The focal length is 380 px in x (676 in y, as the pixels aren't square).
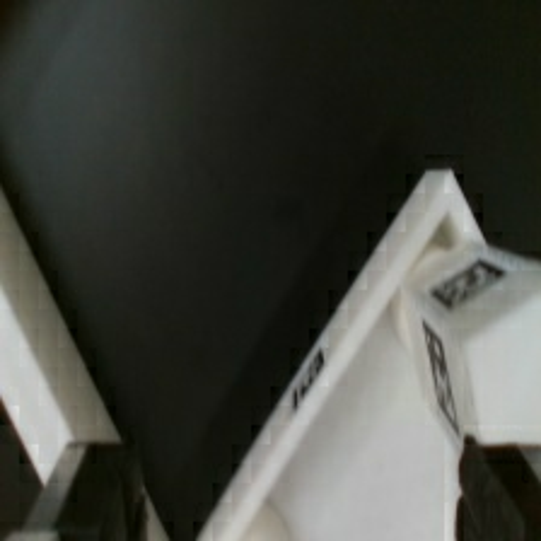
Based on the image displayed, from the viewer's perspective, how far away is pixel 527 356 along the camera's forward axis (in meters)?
0.106

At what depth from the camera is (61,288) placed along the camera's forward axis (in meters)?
0.208

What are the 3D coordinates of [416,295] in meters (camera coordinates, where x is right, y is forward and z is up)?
(0.056, 0.150, -0.007)

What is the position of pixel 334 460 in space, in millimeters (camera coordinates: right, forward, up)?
(32, 204, -58)

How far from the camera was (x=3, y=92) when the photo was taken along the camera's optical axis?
0.665 feet

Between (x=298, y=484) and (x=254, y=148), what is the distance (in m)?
0.103

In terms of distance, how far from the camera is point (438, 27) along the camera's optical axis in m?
0.190

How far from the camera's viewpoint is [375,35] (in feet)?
0.629

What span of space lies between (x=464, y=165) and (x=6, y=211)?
0.785 ft

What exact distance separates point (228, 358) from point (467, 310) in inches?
4.83

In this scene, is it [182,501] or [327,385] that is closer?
[327,385]

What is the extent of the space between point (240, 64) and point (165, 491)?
136mm

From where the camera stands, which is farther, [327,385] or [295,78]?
[295,78]

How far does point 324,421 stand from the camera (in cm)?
20.3

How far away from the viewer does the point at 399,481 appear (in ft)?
0.666

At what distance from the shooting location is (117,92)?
7.87 inches

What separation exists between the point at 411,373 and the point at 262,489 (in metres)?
0.085

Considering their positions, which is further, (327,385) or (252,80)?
(252,80)

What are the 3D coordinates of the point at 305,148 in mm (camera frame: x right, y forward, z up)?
(16, 197, 34)

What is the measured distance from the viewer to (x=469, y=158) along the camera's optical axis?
193 millimetres

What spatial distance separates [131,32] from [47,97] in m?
0.050
